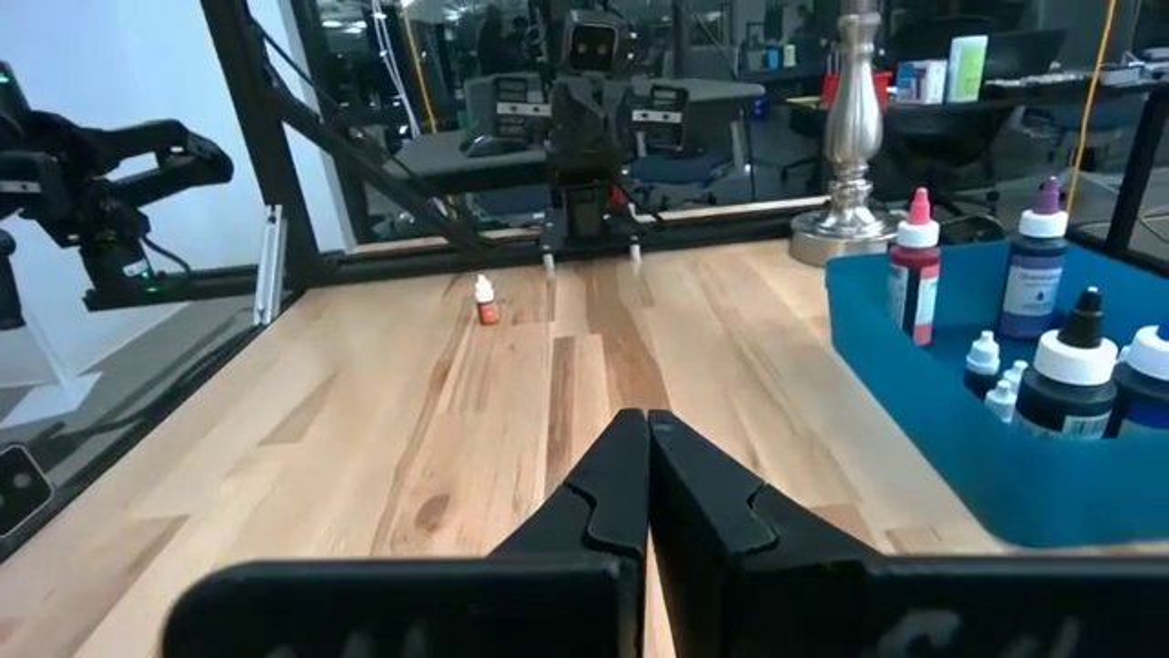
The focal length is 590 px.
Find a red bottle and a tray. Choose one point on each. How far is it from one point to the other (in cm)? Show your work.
Red bottle: pixel (916, 254), depth ≈ 43.1 cm
Tray: pixel (1053, 494), depth ≈ 25.9 cm
Difference across the image ≈ 13.2 cm
Depth difference = 43.1 - 25.9 = 17.2 cm
Distance = sqrt(difference across the image^2 + depth difference^2) = sqrt(13.2^2 + 17.2^2) = 21.7 cm
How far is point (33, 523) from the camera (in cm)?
37.2
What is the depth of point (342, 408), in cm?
47.1
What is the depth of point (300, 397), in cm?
49.6
